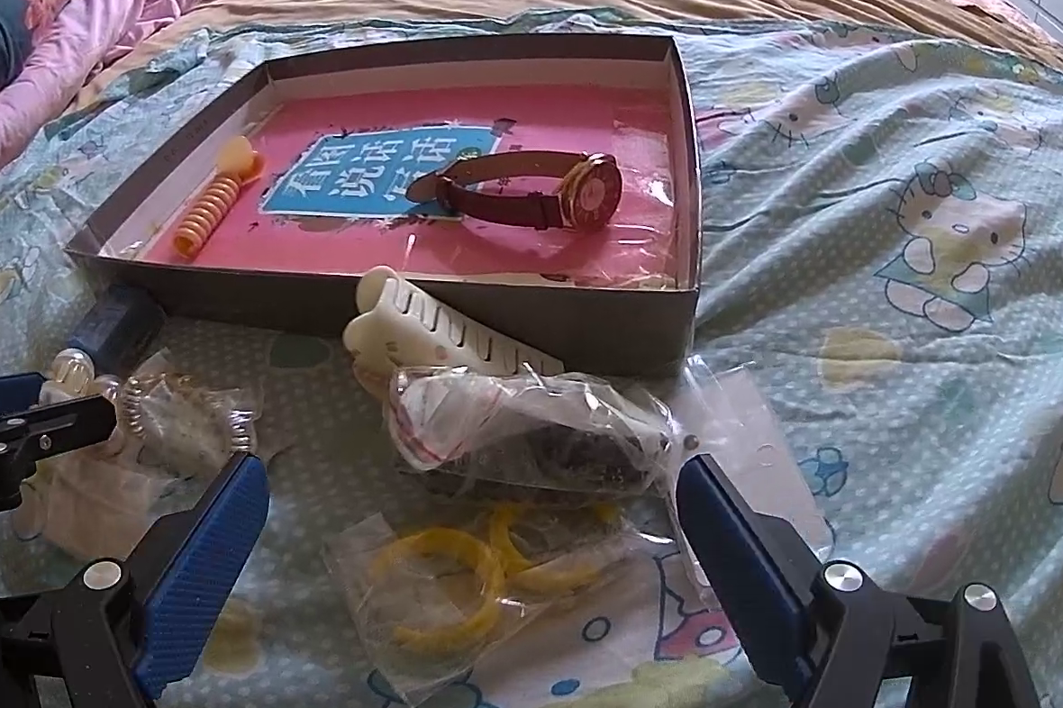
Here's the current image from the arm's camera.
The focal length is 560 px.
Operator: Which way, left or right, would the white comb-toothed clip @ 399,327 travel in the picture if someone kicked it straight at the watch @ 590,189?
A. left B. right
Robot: B
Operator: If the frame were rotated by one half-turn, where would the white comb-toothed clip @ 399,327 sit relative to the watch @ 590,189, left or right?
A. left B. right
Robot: B
